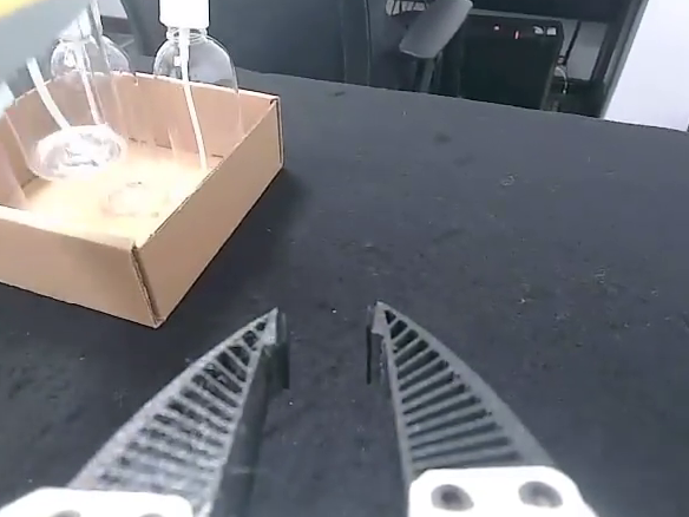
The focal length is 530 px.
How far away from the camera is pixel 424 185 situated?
331 mm

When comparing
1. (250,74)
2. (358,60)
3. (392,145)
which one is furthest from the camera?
(358,60)

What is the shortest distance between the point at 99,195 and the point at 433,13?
530 mm

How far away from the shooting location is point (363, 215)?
0.309 meters

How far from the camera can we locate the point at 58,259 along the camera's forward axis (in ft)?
0.744

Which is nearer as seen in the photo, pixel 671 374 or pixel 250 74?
pixel 671 374

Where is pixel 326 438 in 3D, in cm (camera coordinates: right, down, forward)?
(-0.7, 6.9, 20.8)

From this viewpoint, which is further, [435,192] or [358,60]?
[358,60]

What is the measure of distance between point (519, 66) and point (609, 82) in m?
0.297

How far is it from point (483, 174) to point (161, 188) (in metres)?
0.200

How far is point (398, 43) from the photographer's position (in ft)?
2.253

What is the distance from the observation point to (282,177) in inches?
13.22

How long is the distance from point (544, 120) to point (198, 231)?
26.3cm

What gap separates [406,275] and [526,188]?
109 millimetres

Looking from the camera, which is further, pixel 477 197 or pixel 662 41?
pixel 662 41

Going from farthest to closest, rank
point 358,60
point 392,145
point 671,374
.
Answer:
point 358,60, point 392,145, point 671,374

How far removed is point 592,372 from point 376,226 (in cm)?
13.0

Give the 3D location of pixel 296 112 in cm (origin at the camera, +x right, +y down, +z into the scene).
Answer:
(-3.6, -10.9, 39.6)

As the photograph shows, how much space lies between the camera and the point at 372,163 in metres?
0.348

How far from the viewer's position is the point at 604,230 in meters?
0.299

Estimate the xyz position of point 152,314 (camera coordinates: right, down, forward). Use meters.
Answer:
(-0.087, 0.025, 0.240)

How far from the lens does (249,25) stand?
0.626m

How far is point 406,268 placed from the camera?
277 mm
